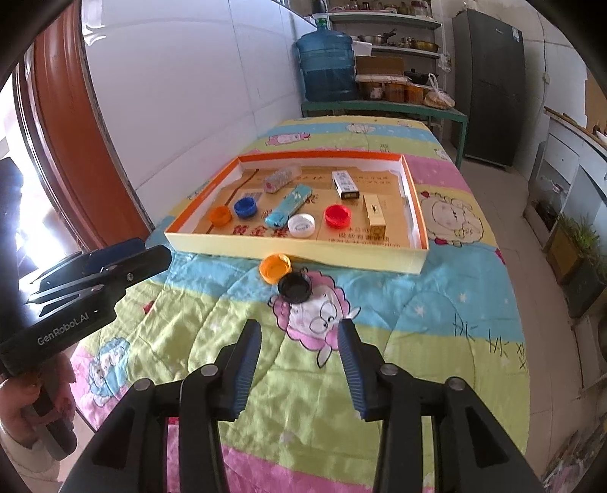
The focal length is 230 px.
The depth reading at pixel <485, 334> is 6.0 inches.
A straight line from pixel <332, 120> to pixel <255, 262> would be 25.2 inches long.
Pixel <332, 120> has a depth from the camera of 25.7 inches.
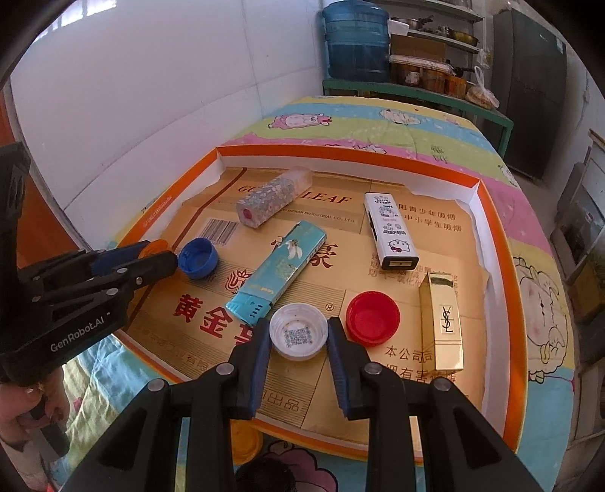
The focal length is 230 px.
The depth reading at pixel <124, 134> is 7.5 inches.
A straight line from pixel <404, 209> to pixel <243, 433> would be 8.1 inches long.
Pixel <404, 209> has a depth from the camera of 7.4 inches.
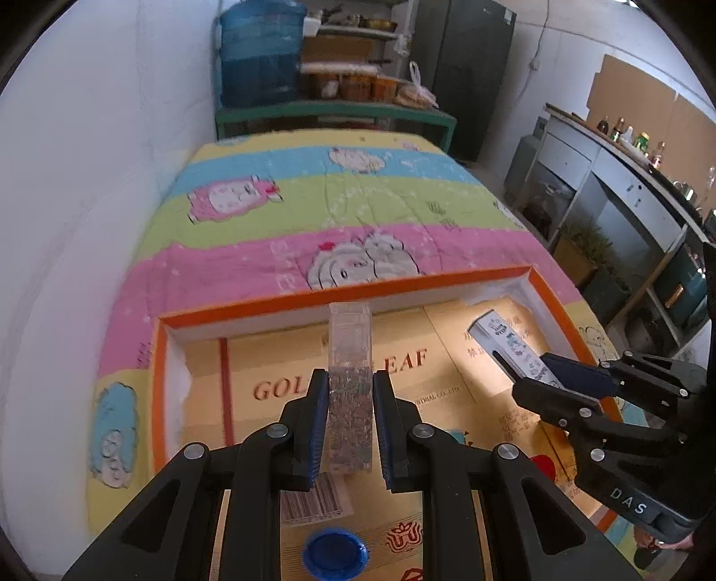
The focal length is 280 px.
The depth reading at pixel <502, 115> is 61.3 inches.
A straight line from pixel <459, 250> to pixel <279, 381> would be 8.5 inches long.
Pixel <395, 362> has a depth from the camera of 6.9 inches.
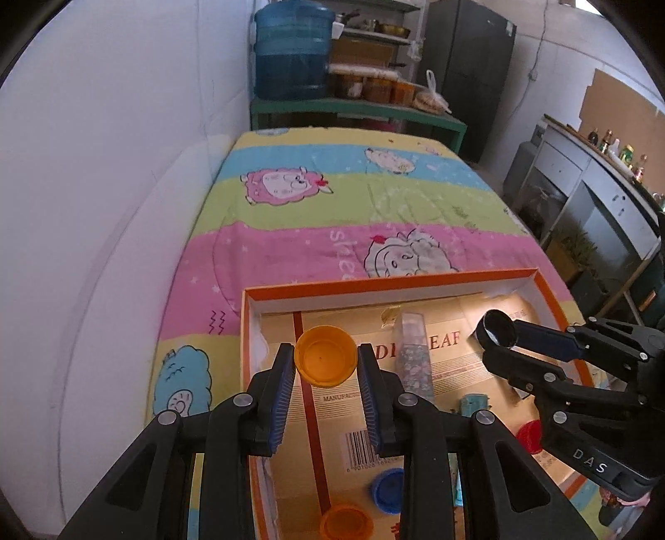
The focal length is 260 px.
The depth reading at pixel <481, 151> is 68.2 inches.
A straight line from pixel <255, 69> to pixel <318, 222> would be 30.3 inches long.
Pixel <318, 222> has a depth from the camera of 10.9 inches.
